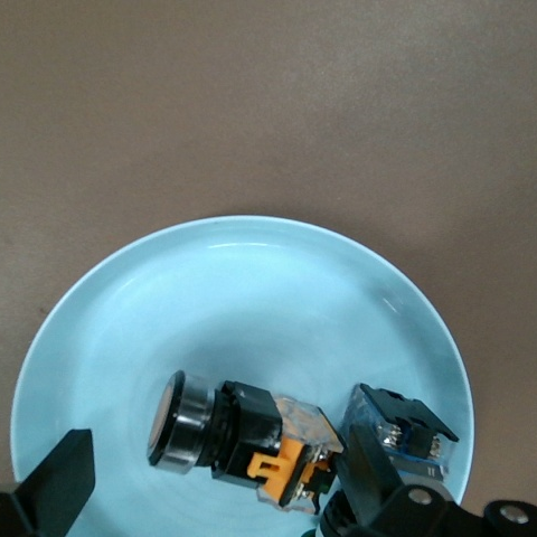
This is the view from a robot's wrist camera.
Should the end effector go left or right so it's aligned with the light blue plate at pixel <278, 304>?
Right.
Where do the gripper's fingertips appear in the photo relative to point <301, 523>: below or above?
Above.
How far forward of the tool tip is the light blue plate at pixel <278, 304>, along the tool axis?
23 millimetres.
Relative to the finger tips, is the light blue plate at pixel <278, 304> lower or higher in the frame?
Higher.
